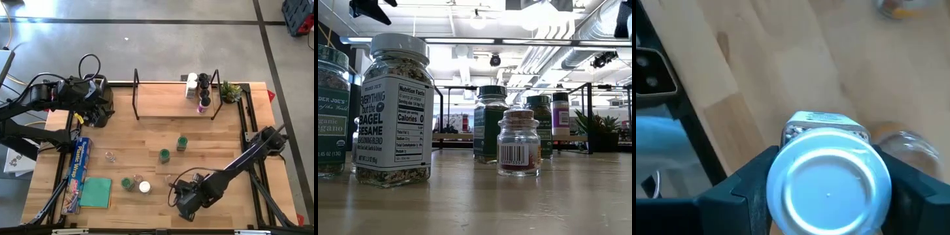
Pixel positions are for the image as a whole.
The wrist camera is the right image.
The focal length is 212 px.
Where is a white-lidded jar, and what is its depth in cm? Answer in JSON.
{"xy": [827, 189], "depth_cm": 7.2}
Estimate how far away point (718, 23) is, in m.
0.194
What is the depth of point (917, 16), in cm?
16.2
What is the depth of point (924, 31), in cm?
16.3
